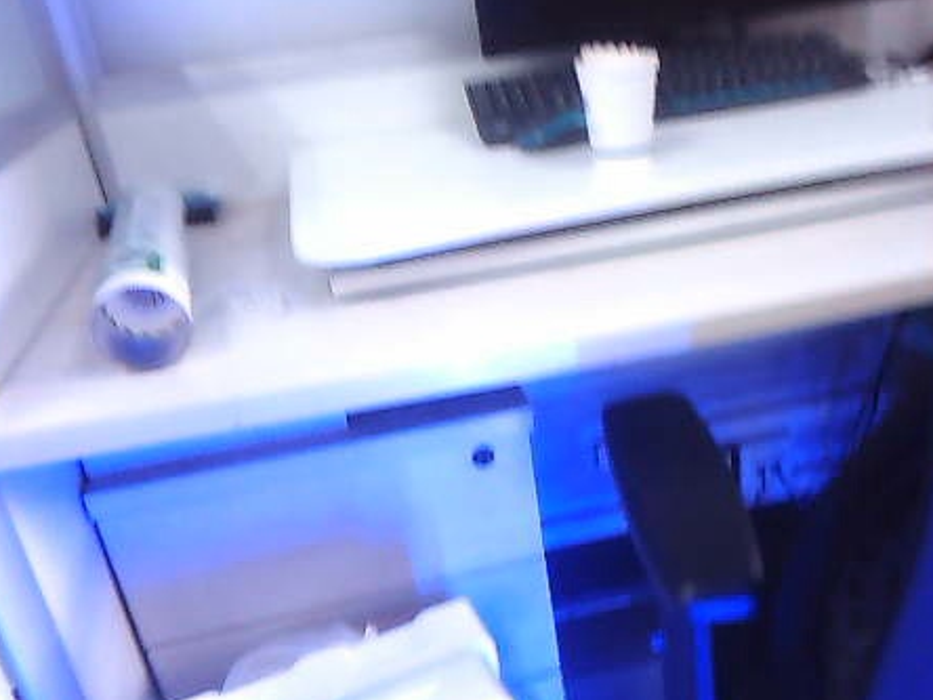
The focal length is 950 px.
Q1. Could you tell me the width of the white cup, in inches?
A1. around 2.6 in

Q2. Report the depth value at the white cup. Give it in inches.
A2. around 34.6 in

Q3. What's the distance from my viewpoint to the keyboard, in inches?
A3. around 41.2 in

